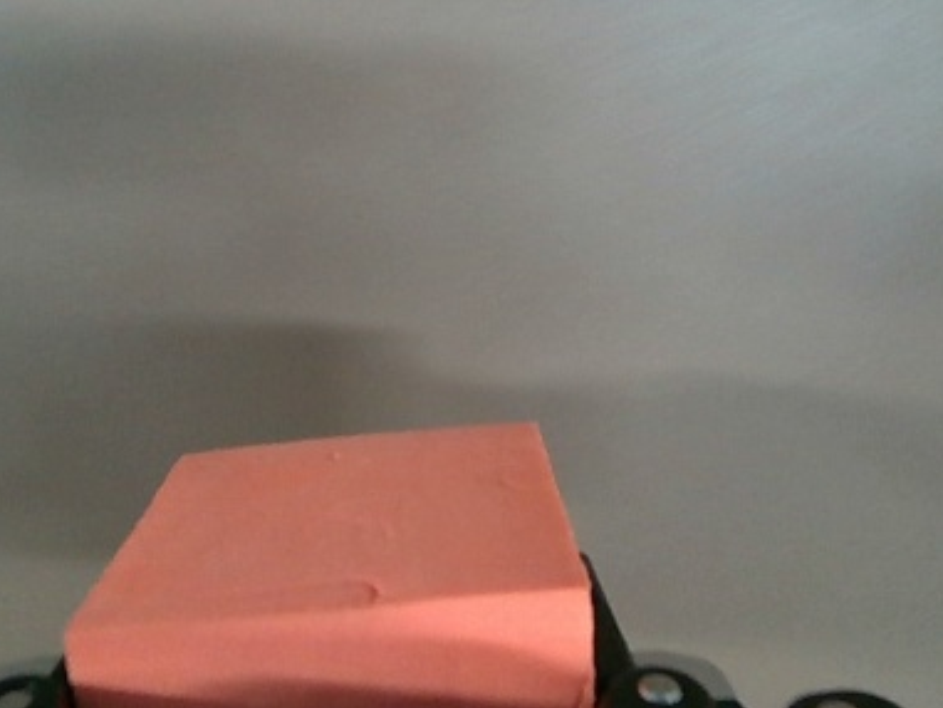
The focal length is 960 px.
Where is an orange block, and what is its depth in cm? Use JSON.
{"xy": [335, 632], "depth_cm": 10.5}
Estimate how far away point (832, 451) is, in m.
0.241
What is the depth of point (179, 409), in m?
0.245
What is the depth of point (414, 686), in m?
0.107
